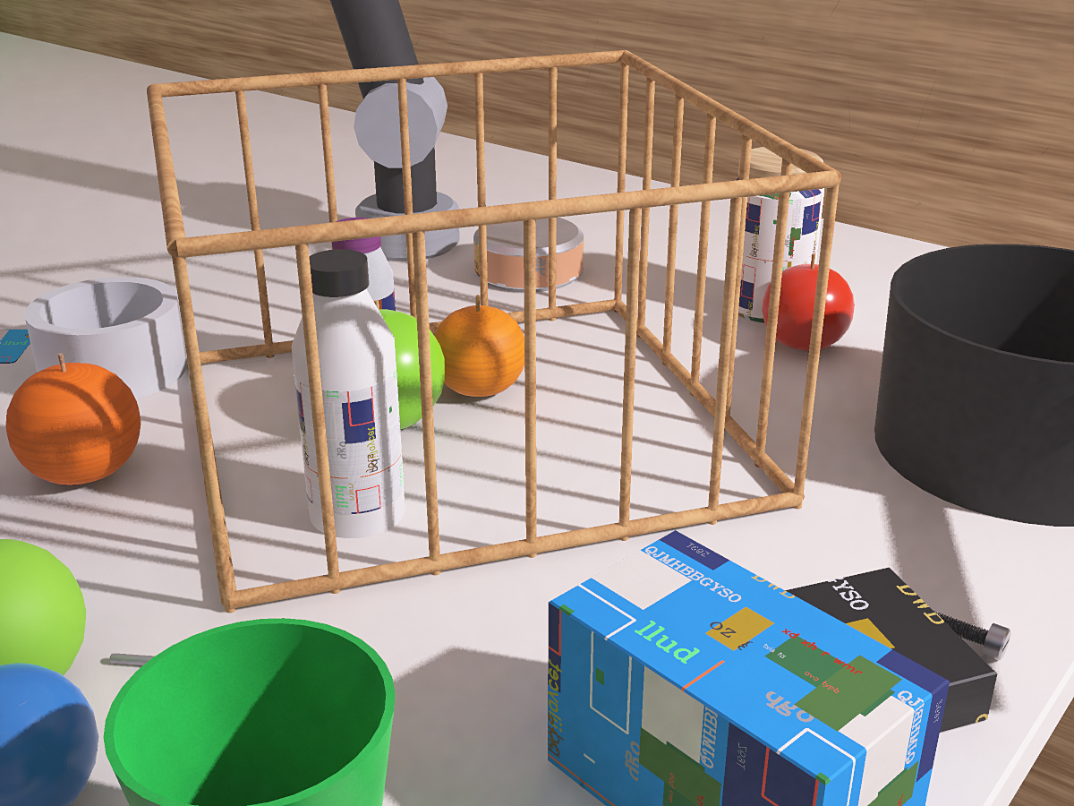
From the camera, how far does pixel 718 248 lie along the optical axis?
101.3 centimetres

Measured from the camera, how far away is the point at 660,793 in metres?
0.448

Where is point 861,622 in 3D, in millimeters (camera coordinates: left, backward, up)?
(-141, -537, -96)

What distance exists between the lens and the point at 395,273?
967mm

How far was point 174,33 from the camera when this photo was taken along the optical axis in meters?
1.548

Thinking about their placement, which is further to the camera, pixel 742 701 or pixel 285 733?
pixel 285 733

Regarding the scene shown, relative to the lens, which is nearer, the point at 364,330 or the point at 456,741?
the point at 456,741

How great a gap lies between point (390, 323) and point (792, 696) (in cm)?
37.4

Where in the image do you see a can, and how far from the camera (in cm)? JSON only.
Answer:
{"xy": [511, 254], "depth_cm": 91.6}

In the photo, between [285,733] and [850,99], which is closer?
[285,733]

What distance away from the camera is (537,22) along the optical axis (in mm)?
1190

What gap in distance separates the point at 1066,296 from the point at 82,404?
577 mm

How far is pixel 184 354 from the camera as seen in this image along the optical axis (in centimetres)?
81.6

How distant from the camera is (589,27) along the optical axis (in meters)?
1.154

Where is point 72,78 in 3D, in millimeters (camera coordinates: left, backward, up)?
(580, -1544, 406)

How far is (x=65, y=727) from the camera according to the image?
1.483 ft

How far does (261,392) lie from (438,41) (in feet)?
2.023

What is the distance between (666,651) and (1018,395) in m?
0.286
